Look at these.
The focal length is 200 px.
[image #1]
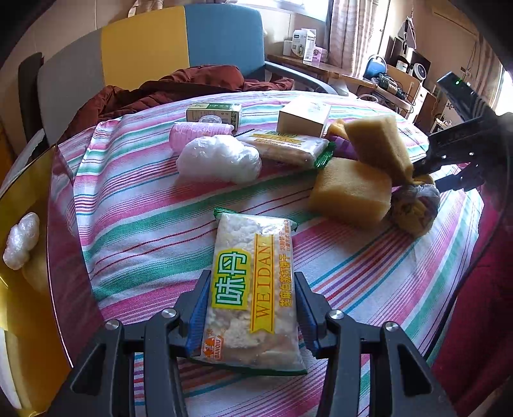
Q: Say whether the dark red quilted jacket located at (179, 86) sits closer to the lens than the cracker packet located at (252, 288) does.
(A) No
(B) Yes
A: (A) No
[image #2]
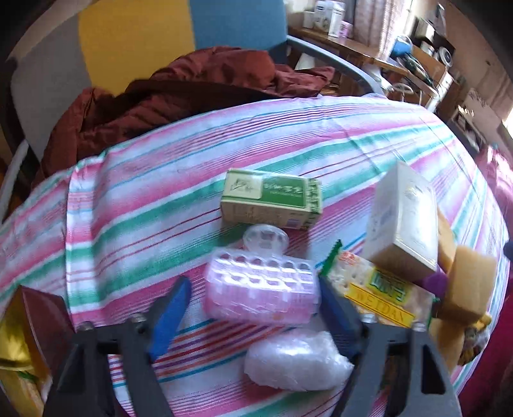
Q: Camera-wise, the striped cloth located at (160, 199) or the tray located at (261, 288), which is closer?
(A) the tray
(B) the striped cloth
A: (A) the tray
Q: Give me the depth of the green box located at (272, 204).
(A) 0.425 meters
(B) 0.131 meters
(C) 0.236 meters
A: (B) 0.131 meters
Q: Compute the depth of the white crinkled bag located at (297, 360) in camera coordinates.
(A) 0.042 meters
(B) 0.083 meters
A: (B) 0.083 meters
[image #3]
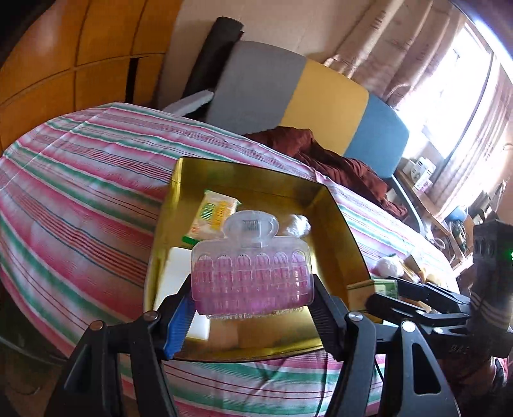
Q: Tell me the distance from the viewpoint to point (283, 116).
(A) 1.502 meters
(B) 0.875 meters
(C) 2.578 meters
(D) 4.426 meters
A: (B) 0.875 meters
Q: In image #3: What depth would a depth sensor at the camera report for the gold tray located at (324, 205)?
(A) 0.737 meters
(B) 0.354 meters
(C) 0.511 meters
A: (B) 0.354 meters
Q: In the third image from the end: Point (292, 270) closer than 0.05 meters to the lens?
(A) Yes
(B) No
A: (B) No
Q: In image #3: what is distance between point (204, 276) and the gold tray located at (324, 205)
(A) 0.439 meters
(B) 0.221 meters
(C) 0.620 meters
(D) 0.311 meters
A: (D) 0.311 meters
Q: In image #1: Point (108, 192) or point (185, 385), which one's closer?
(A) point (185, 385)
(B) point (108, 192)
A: (A) point (185, 385)
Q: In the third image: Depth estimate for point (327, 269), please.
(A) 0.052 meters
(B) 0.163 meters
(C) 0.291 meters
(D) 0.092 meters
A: (C) 0.291 meters
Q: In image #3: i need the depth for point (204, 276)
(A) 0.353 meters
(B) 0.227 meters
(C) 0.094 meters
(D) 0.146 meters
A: (C) 0.094 meters
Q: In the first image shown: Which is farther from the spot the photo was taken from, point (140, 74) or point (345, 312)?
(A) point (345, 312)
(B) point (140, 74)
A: (B) point (140, 74)
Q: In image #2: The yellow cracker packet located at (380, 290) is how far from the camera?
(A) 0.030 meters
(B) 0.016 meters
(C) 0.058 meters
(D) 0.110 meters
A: (D) 0.110 meters
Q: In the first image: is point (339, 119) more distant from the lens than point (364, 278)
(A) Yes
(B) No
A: (A) Yes
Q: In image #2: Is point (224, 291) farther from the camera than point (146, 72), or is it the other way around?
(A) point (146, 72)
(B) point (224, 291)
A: (A) point (146, 72)
